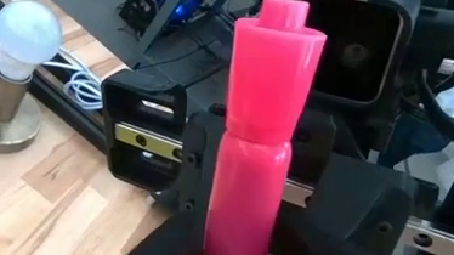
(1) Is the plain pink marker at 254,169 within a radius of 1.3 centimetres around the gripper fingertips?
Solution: No.
